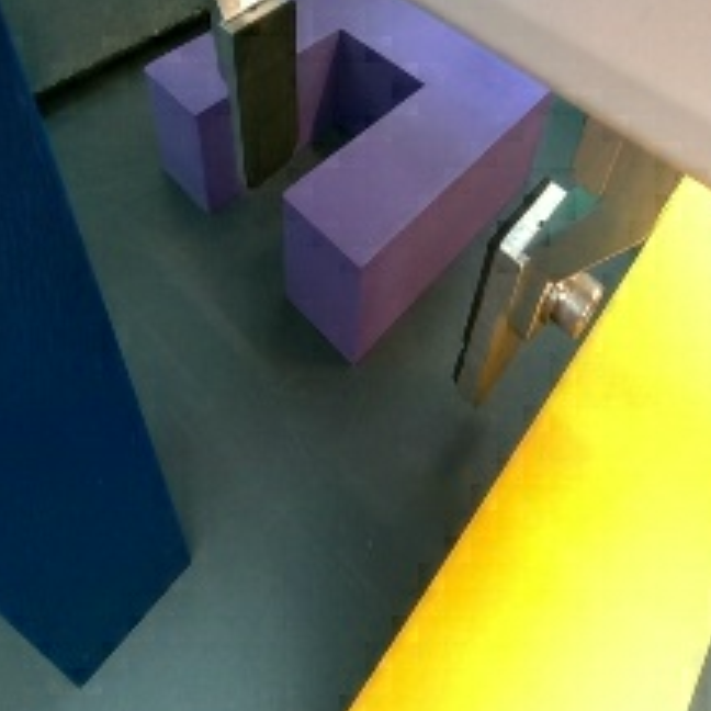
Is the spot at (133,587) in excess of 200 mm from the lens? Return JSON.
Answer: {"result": false}
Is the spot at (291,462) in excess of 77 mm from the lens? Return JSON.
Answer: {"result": true}
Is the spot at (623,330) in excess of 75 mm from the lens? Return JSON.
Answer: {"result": true}
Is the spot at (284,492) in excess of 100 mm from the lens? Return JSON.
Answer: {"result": true}
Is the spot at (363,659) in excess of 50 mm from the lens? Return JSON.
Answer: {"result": true}
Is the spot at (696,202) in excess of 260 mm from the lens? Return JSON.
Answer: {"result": false}
